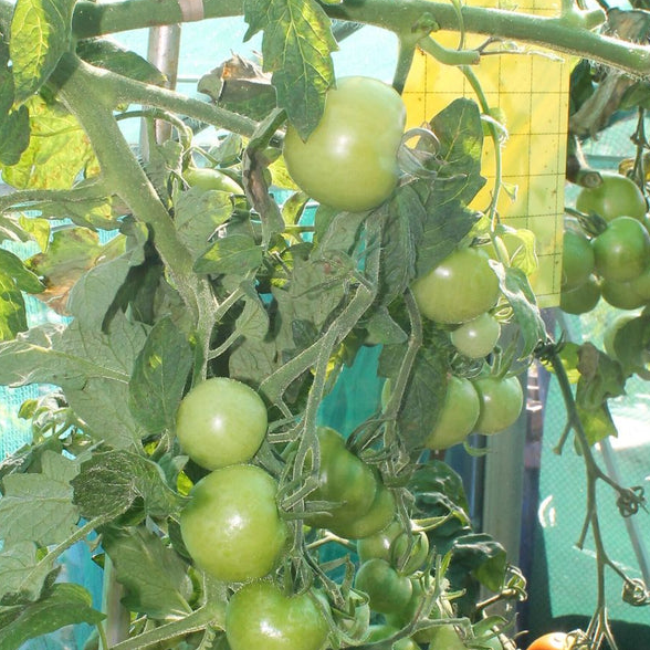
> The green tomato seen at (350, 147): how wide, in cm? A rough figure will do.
I'd say 5cm.
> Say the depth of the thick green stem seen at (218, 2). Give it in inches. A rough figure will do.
That's 26in.
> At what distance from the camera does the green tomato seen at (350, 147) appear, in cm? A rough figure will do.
Estimated at 60cm.
